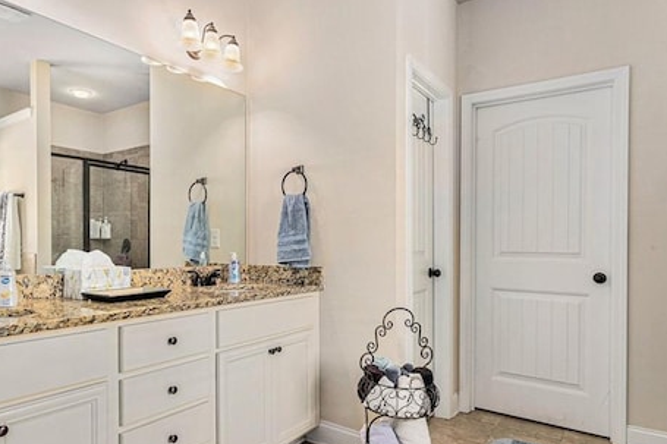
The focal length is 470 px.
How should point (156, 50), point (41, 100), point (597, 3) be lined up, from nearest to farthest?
1. point (41, 100)
2. point (156, 50)
3. point (597, 3)

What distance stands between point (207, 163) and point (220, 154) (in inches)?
4.5

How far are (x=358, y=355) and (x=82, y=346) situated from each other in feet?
4.69

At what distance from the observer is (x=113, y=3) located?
2.14m

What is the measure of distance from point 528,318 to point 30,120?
2.92m

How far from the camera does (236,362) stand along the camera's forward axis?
6.67ft

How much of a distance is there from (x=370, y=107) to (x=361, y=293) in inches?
38.3

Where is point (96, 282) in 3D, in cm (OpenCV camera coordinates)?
(-103, 26, 194)

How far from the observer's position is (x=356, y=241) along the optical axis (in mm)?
2501

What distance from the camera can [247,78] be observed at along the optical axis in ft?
9.56

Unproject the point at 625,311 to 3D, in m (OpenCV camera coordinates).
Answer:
(1.56, 0.49, 2.68)

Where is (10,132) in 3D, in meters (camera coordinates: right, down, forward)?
(-1.31, -0.36, 1.80)

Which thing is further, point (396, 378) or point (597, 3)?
point (597, 3)

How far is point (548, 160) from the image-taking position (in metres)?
2.98

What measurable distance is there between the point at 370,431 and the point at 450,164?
1752mm

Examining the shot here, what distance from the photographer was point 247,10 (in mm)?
2926

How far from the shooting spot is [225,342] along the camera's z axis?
1.98 m

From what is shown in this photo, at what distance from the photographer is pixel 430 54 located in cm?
282

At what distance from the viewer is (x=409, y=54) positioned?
8.36 ft

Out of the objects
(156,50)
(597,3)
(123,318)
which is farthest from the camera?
(597,3)

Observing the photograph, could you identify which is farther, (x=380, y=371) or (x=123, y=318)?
(x=380, y=371)

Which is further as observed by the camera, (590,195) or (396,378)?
(590,195)

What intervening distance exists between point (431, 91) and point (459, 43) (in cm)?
54
